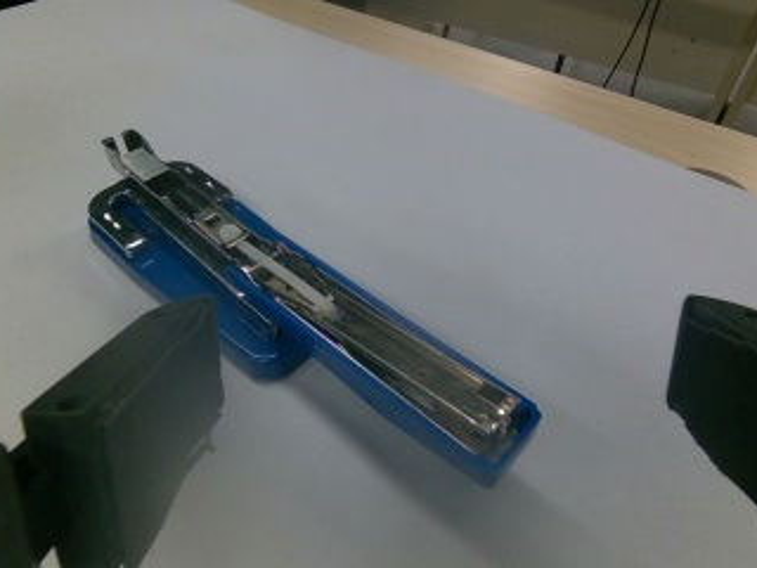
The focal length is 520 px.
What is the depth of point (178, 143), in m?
0.29
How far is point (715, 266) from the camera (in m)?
0.23
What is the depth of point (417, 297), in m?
0.21
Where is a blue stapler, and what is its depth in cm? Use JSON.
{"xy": [192, 242], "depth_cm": 20.2}
